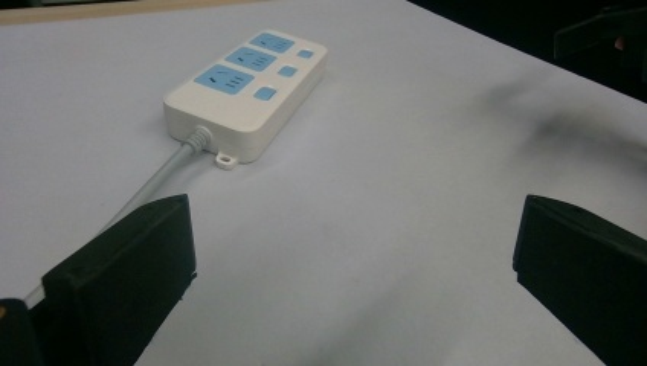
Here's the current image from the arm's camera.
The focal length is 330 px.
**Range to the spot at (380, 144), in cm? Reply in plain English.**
The camera is 27.9 cm from the spot at (380, 144).

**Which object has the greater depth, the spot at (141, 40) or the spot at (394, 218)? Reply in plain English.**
That's the spot at (141, 40).

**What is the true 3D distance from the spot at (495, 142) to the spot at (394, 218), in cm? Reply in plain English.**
16.1 cm

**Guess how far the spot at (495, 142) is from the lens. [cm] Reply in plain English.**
It's about 31.4 cm away.

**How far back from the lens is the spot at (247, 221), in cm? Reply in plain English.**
That's 19.9 cm.

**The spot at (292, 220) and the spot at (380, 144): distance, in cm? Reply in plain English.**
About 11.4 cm apart.

